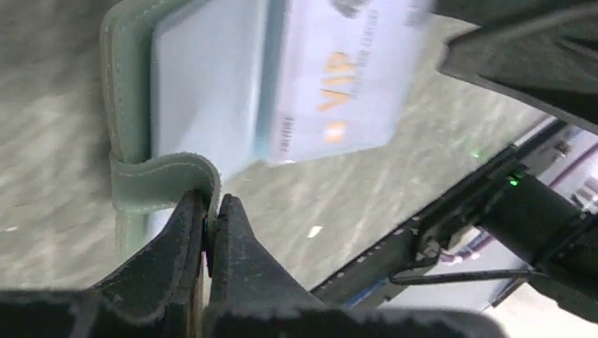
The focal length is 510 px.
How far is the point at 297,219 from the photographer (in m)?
0.290

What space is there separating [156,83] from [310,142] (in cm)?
8.2

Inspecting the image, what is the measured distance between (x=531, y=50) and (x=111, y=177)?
147mm

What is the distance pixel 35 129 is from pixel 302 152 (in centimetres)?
10.7

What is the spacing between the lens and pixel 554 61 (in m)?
0.179

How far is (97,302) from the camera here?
3.6cm

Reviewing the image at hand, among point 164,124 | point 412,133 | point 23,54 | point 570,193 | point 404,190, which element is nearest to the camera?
point 23,54

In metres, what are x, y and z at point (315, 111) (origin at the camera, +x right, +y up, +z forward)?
(0.006, 0.023, 0.203)

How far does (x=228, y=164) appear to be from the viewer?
197 millimetres

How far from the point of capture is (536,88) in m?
0.186

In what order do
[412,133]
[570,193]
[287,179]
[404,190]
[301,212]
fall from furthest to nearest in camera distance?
1. [570,193]
2. [404,190]
3. [412,133]
4. [301,212]
5. [287,179]

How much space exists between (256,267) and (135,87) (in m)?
0.085

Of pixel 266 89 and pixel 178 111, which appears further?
pixel 266 89

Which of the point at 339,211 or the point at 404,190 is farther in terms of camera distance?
the point at 404,190

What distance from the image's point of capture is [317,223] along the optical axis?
0.310m

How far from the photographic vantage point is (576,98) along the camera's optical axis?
188 millimetres

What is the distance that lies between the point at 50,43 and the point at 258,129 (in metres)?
0.088

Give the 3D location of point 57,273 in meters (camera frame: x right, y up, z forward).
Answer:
(-0.095, -0.041, 0.191)

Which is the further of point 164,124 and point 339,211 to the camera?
point 339,211

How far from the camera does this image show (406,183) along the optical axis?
357mm

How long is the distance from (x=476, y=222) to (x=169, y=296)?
42.7cm

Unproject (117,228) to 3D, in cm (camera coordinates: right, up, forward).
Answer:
(-7.2, -2.4, 19.5)

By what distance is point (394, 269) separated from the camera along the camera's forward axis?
0.449 m
